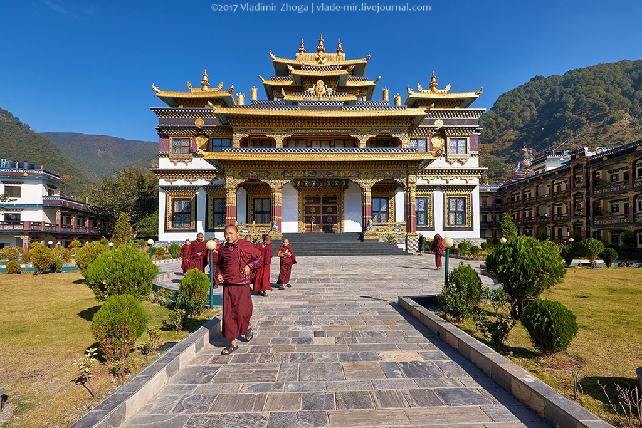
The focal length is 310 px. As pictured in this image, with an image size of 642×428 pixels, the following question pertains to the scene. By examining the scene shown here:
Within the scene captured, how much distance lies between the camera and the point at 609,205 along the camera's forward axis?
90.6 feet

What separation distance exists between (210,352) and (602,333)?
6610mm

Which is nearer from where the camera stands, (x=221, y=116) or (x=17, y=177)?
(x=221, y=116)

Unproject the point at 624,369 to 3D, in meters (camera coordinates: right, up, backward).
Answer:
(3.91, -2.01, -3.95)

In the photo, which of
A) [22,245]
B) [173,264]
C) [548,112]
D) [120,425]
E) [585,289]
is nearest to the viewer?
[120,425]

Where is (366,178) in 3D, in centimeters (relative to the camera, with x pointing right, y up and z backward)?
(312, 245, -2100)

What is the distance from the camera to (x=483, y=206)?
41.0 metres

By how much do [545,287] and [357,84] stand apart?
980 inches

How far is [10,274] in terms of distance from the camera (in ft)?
47.2

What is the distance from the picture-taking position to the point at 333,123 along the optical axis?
22234 millimetres

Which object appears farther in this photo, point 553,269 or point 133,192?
point 133,192

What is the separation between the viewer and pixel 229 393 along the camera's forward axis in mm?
3324

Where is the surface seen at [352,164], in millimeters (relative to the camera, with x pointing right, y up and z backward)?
(2146, 3357, -20734)

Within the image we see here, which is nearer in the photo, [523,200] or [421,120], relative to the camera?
[421,120]

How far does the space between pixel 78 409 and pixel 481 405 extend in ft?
14.0

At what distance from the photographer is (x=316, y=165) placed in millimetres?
20859

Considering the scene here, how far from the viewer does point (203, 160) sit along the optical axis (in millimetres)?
24094

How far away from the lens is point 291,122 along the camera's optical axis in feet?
72.6

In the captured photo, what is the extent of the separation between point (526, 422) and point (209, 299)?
6.44 metres

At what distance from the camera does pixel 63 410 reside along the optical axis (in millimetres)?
3303

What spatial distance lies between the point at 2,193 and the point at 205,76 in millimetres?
24980

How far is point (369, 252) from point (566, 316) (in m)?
14.4

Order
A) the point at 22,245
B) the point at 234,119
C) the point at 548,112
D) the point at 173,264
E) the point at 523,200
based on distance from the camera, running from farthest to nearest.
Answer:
the point at 548,112, the point at 523,200, the point at 22,245, the point at 234,119, the point at 173,264
